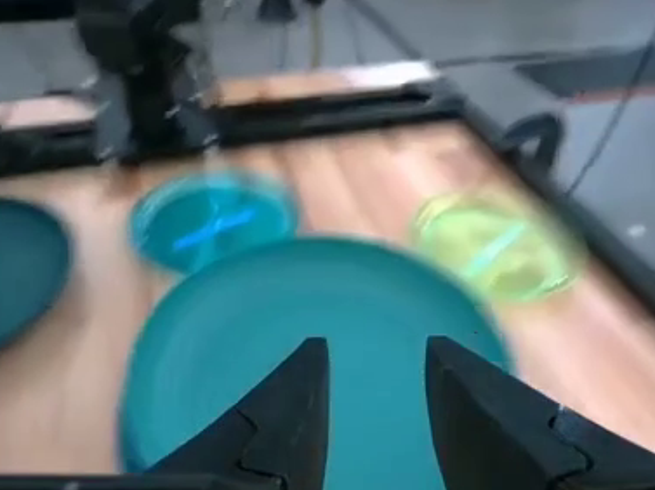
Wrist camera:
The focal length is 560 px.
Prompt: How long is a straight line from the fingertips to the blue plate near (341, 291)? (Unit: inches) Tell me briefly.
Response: Roughly 12.6 inches.

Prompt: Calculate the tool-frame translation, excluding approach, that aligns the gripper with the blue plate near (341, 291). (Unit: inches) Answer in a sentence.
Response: Shift 0.1 inches to the left and 4.6 inches down.

